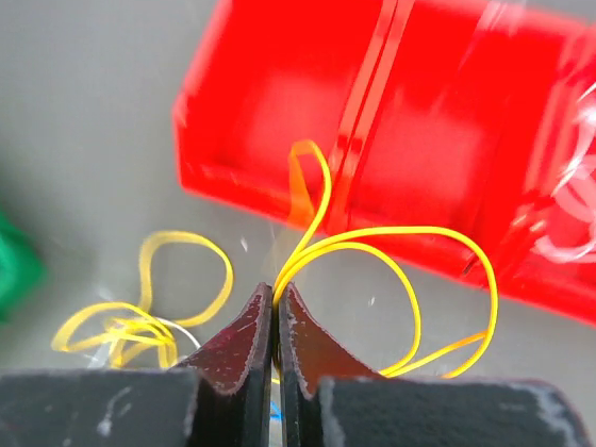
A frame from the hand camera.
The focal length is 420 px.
depth to pixel [98, 271]: 36.3 centimeters.
depth at the red bin near [447, 114]: 36.5 centimeters.
camera-to-pixel [63, 260] distance: 36.8 centimeters.
